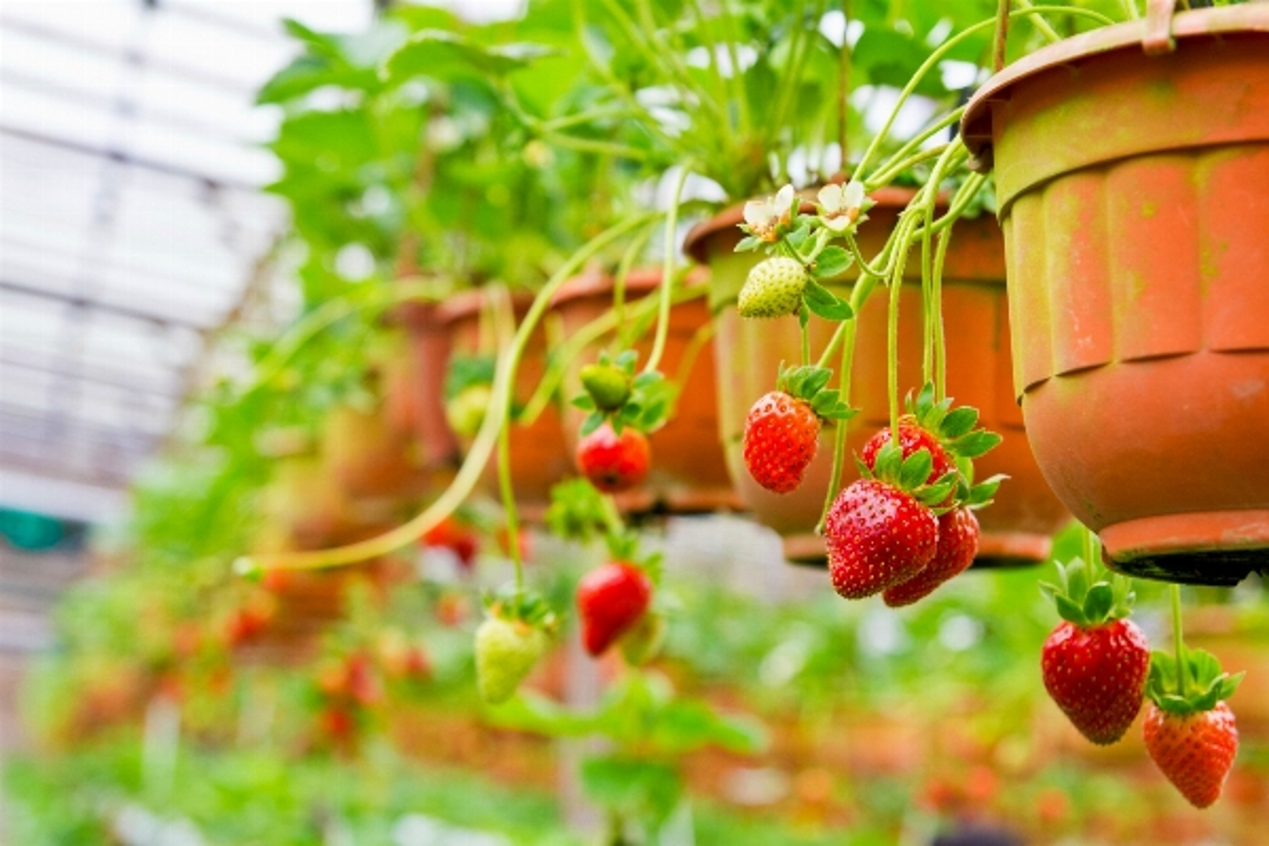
Estimate depth: the strawberry with green calyx at 1094,652. Reply in plain English.
=> In this image, the depth of the strawberry with green calyx at 1094,652 is roughly 26.3 inches.
depth from camera for the strawberry cluster at 910,506
Reply in plain English.
=> The scene depth at the strawberry cluster at 910,506 is 24.6 inches.
Say the depth of the spot at 701,98. Reply in plain English.
=> The spot at 701,98 sits 34.8 inches from the camera.
